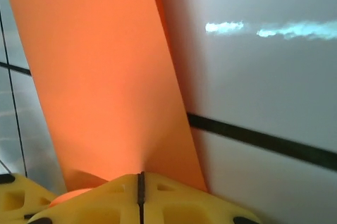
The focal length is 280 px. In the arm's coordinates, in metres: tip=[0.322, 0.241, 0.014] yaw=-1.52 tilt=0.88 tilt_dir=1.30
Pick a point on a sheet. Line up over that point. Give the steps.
Sheet: at (101, 69)
Going straight down, the gripper lands at: (150, 184)
Error right in the image ~ -0.022 m
Error up in the image ~ 0.038 m
Image right, in the arm's axes = (cos(yaw), sin(yaw)) = (cos(-1.52), sin(-1.52)) = (0.051, -0.999)
Image up, in the arm's axes = (-sin(yaw), cos(yaw)) = (0.999, 0.051)
Move = error right * image right + error up * image up = -0.022 * (0.051, -0.999) + 0.038 * (0.999, 0.051) = (0.037, 0.024) m
Target = tip + move = (0.322, 0.241) + (0.037, 0.024) = (0.359, 0.265) m
Distance to move = sqrt(0.037**2 + 0.024**2) = 0.044 m
Lined up already (within 0.02 m)? 0.044 >= 0.02, so no
